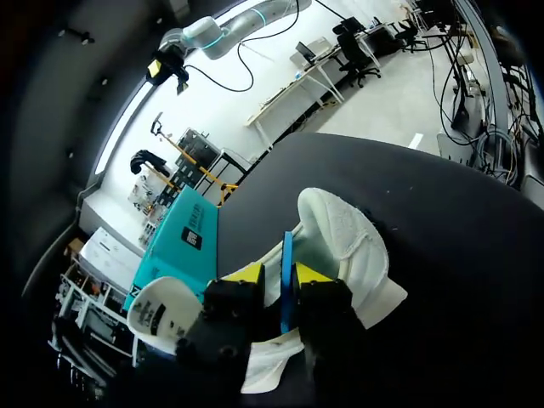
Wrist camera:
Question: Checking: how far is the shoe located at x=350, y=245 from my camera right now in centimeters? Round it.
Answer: 9 cm or so.

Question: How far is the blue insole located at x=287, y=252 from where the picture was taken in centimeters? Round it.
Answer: Roughly 12 cm.

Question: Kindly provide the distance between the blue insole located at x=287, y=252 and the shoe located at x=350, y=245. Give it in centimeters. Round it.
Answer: They're about 5 cm apart.

